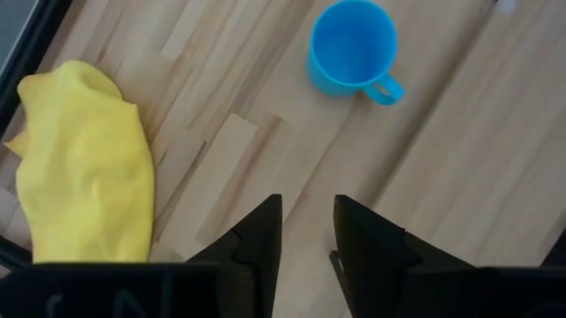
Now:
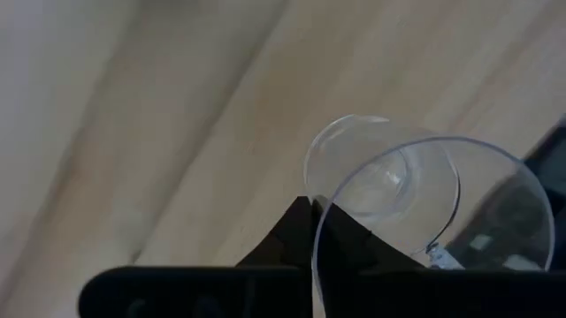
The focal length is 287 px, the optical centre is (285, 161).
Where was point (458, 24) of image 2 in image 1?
[524, 111]
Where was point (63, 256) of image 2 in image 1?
[288, 254]
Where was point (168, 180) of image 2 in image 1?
hidden
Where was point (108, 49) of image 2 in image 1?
[334, 133]
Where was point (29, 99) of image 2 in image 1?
[292, 159]
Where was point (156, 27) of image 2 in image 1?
[358, 122]
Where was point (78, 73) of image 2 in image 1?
[317, 145]
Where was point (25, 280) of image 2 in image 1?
hidden
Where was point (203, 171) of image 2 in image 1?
[392, 191]
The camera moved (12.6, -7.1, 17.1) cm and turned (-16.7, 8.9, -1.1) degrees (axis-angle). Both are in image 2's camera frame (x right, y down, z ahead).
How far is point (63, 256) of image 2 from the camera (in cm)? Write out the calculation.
Same point in image 1: (288, 254)
Lens distortion: small
Without the rotation = (288, 254) rotated by (16.7, -8.9, 1.1) degrees = (243, 167)
Shift in x = 243 − 63 = 180 px
Pixels from centre = 243 − 285 = -42 px
Depth = (focal length × move right − pixels from centre × move ahead) / shift = (287 × 12.6 − (-42) × 17.1) / 180 = (3616.2 − (-718.2)) / 180 = 4334.4 / 180 = 24.1 cm
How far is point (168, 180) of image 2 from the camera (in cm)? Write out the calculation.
Same point in image 1: hidden, so can't triangulate
Depth ≈ 22.6 cm
